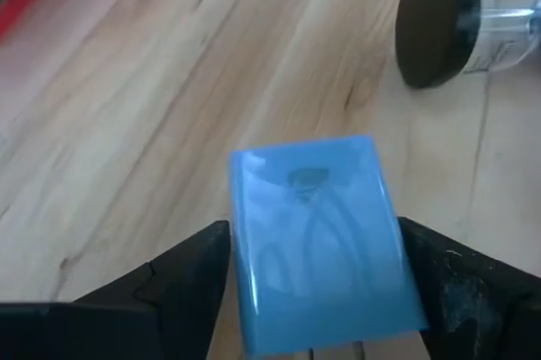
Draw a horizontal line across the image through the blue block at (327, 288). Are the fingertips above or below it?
In the image, the fingertips are above the blue block at (327, 288).
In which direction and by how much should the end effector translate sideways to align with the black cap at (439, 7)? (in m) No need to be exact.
Just about 0.04 meters to the right.
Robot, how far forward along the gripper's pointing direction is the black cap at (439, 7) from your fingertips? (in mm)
Approximately 30 millimeters.
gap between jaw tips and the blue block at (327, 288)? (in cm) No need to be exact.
My estimate: 3 centimeters.
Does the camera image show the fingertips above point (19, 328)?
Yes.
